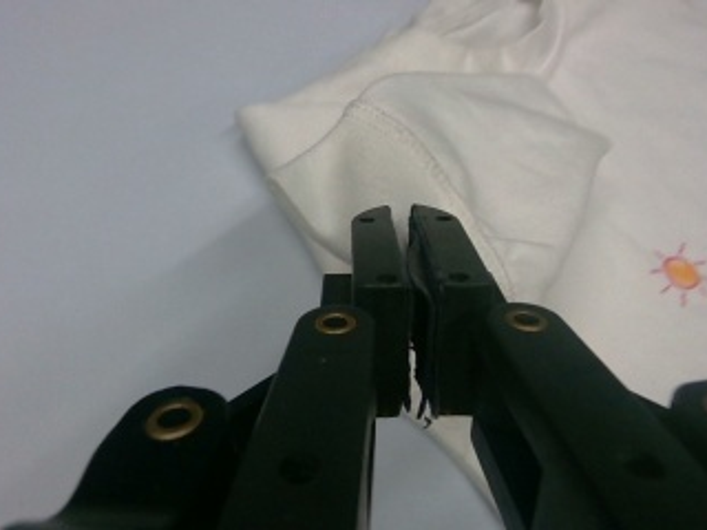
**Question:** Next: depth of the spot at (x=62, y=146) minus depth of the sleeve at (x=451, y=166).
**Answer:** Roughly 4.4 cm farther from the camera.

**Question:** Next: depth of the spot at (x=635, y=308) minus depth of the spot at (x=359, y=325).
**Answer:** Roughly 9.9 cm farther from the camera.

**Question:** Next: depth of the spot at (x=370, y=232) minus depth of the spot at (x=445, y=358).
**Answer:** Roughly 2.2 cm farther from the camera.

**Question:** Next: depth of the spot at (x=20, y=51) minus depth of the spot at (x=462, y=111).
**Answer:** Roughly 4.6 cm farther from the camera.

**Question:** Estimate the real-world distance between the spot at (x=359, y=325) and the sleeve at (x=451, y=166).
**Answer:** Close to 8.9 cm.

